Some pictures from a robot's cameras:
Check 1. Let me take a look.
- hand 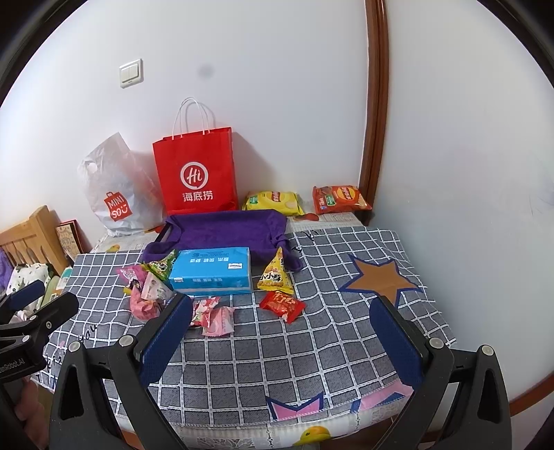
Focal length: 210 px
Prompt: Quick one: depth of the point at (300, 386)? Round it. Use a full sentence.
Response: From the viewpoint of this photo, the point at (300, 386) is 10 inches away.

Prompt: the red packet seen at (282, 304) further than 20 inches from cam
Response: no

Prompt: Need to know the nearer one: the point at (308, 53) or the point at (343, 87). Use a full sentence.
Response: Comparing the point at (308, 53) with the point at (343, 87), the nearer to the camera is the point at (308, 53).

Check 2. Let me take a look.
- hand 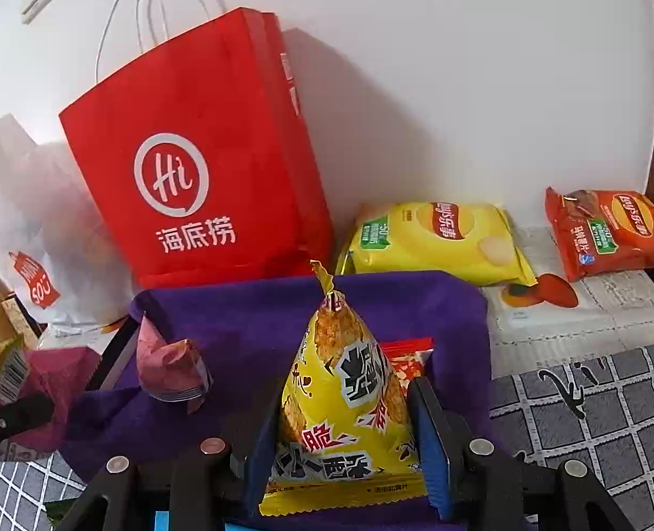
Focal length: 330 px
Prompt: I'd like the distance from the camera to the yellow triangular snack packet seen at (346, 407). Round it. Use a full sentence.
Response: The distance from the camera to the yellow triangular snack packet seen at (346, 407) is 4 inches.

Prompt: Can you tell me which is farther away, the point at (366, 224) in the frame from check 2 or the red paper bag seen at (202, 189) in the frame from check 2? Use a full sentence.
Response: Checking the point at (366, 224) in the frame from check 2 against the red paper bag seen at (202, 189) in the frame from check 2, the farther from the camera turns out to be the point at (366, 224) in the frame from check 2.

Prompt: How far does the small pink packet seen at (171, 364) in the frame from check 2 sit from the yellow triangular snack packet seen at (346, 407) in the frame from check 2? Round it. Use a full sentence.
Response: As the crow flies, the yellow triangular snack packet seen at (346, 407) in the frame from check 2 to the small pink packet seen at (171, 364) in the frame from check 2 is 7 inches.

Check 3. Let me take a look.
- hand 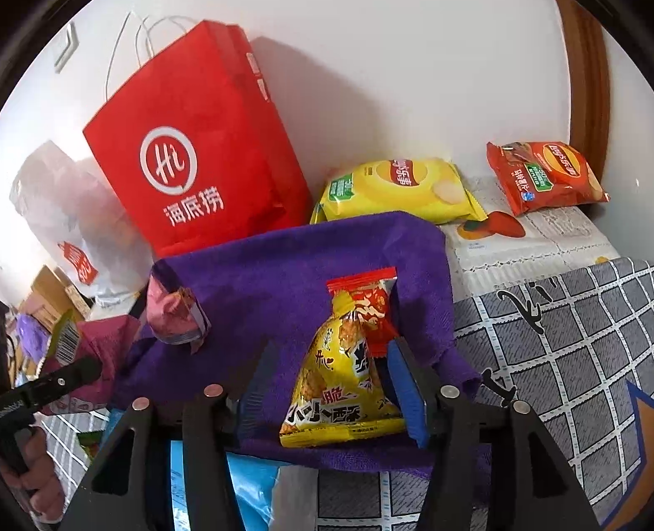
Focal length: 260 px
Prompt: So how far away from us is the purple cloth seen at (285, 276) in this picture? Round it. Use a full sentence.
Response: Along the camera's viewing axis, the purple cloth seen at (285, 276) is 10 inches out.

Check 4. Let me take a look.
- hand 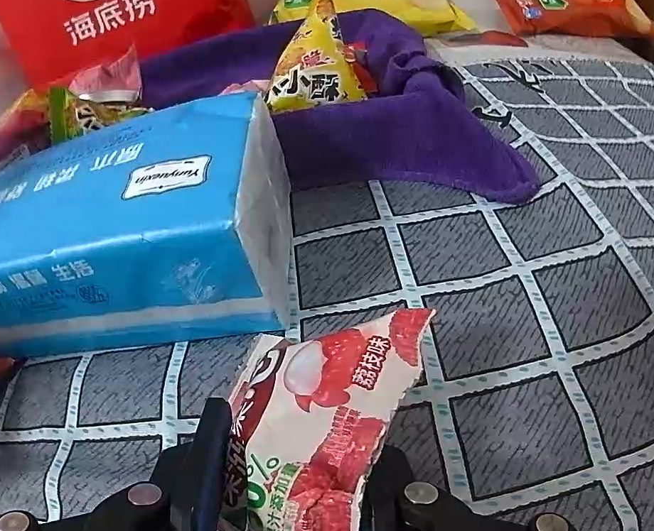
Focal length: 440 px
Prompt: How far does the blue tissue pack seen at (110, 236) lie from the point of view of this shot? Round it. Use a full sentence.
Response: The blue tissue pack seen at (110, 236) has a depth from the camera of 4 inches.

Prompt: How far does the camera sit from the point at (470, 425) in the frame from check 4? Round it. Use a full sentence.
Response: Relative to the camera, the point at (470, 425) in the frame from check 4 sits at a depth of 4 inches.

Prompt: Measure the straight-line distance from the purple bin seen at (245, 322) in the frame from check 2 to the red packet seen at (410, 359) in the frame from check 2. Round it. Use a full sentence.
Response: The segment joining the purple bin seen at (245, 322) in the frame from check 2 and the red packet seen at (410, 359) in the frame from check 2 has a length of 7 inches.

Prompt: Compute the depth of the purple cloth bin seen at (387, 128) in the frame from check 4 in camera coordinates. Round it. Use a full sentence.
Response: The purple cloth bin seen at (387, 128) in the frame from check 4 is at a depth of 7 inches.

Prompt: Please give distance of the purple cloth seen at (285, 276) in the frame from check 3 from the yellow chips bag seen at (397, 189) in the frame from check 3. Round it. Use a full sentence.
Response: The real-world distance between the purple cloth seen at (285, 276) in the frame from check 3 and the yellow chips bag seen at (397, 189) in the frame from check 3 is approximately 6 inches.

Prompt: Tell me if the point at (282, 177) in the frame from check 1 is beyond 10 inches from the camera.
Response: yes

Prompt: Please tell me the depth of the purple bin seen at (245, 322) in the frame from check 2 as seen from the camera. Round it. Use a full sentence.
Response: The camera sees the purple bin seen at (245, 322) in the frame from check 2 at a depth of 12 inches.

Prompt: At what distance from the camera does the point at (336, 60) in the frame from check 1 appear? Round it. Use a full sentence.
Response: Measured from the camera, the point at (336, 60) in the frame from check 1 is 19 inches away.

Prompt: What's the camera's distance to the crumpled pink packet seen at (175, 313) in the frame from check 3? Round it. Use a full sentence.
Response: The camera is separated from the crumpled pink packet seen at (175, 313) in the frame from check 3 by 7 inches.

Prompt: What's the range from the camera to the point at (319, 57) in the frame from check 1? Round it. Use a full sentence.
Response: From the look of it, the point at (319, 57) in the frame from check 1 is 19 inches from the camera.

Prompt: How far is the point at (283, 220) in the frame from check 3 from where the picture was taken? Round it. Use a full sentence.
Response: The camera is separated from the point at (283, 220) in the frame from check 3 by 11 inches.

